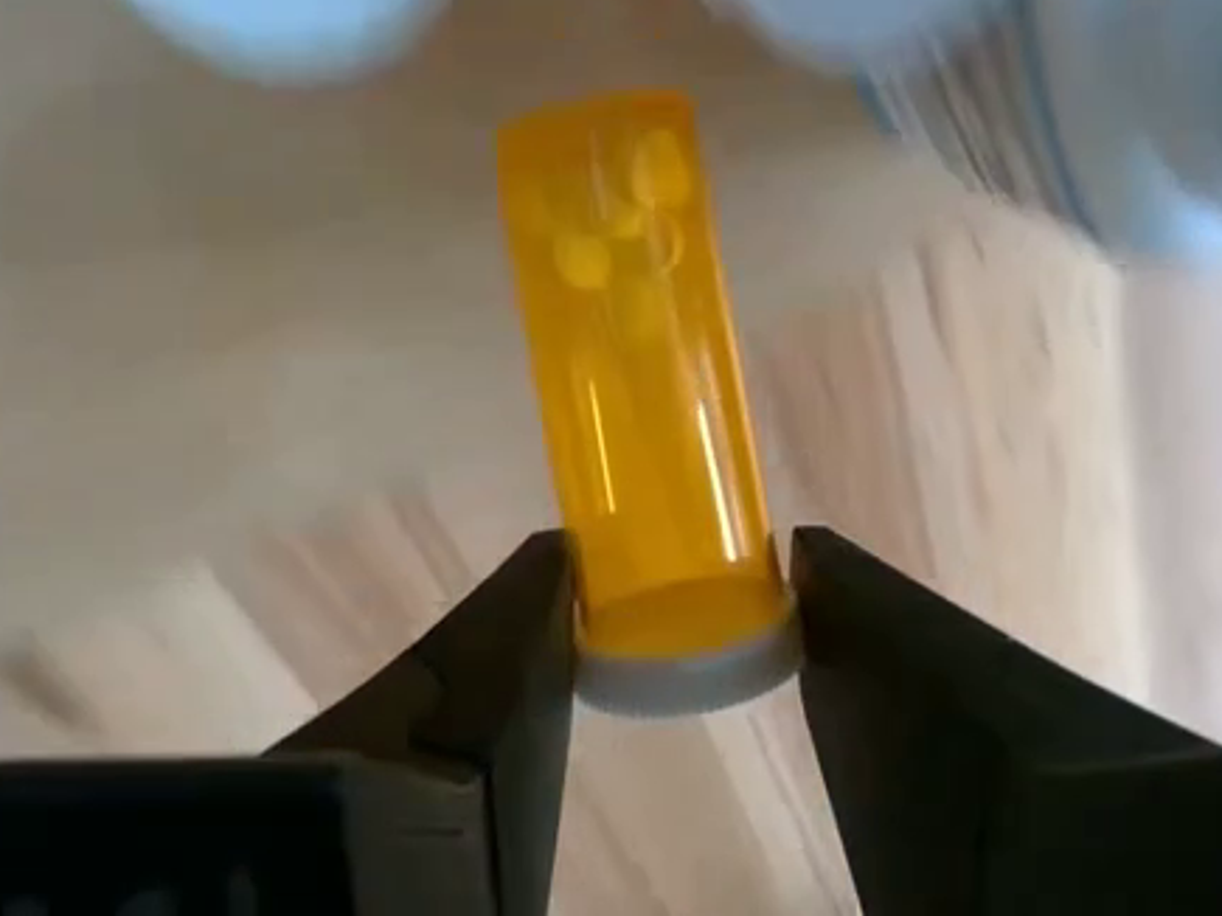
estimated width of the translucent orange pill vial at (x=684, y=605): 0.021m
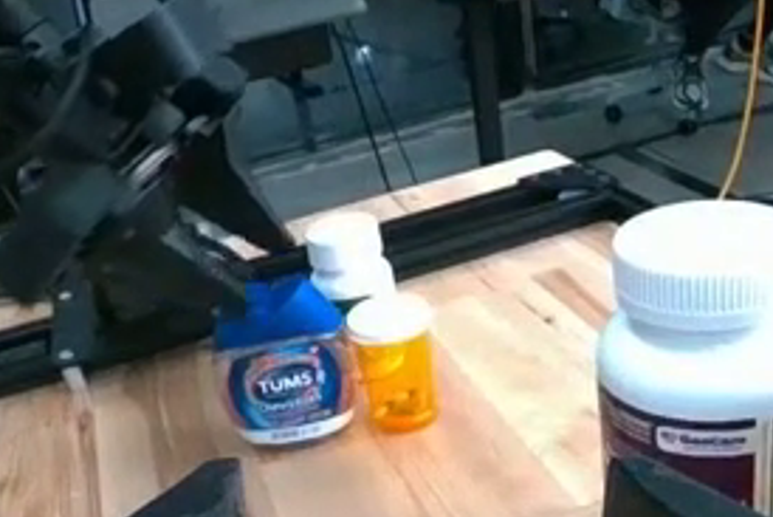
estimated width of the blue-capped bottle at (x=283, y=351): 0.069m
